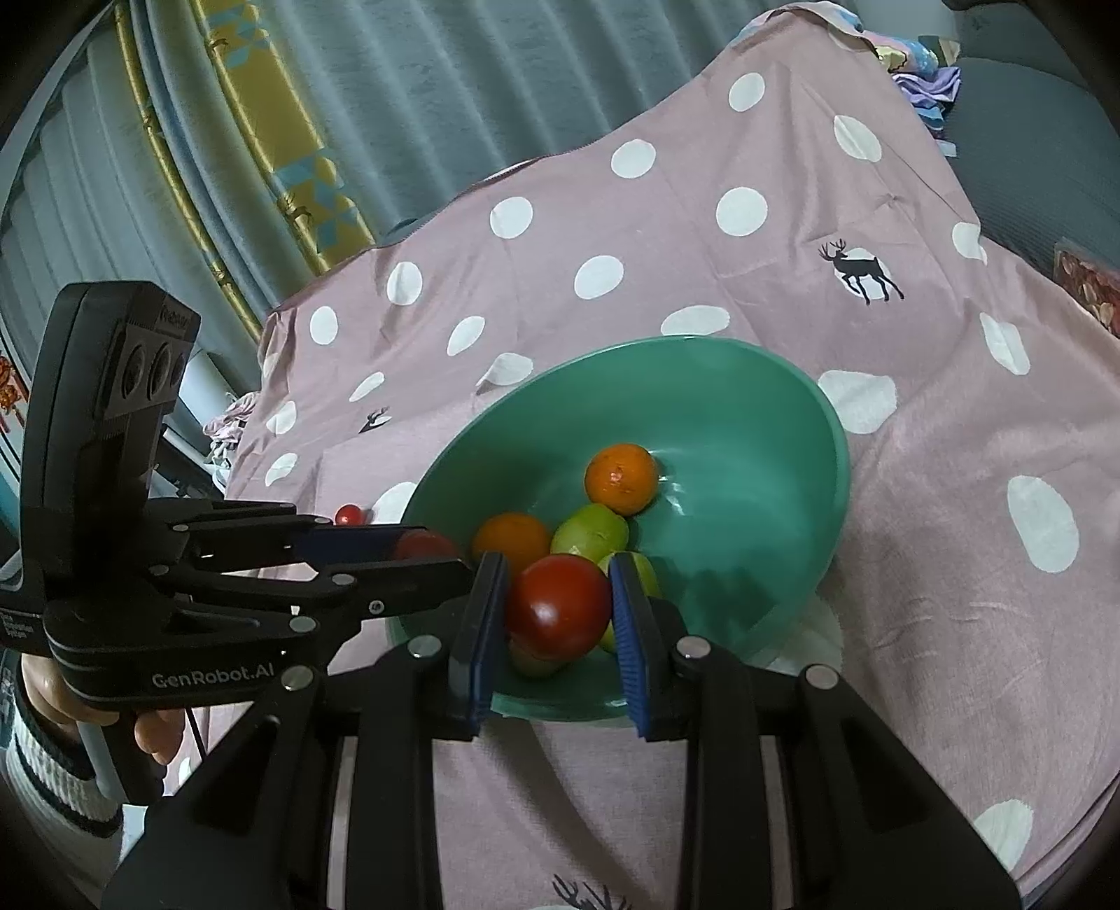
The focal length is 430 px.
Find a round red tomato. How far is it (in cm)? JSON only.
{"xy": [558, 607], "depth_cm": 10.0}
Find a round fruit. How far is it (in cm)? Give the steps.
Location: (620, 478)
Edge pixels: (590, 462), (656, 492)
Size in pixels = √((656 − 590)² + (492 − 462)²) = 72 px
Physical size ≈ 4.1 cm
Distance = focal length × physical size ÷ size in pixels = 430 × 4.1 ÷ 72 = 24.5 cm
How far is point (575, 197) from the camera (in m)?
0.527
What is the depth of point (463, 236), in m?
0.581
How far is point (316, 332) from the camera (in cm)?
66.7
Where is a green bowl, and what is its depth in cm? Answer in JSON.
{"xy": [740, 529], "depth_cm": 20.6}
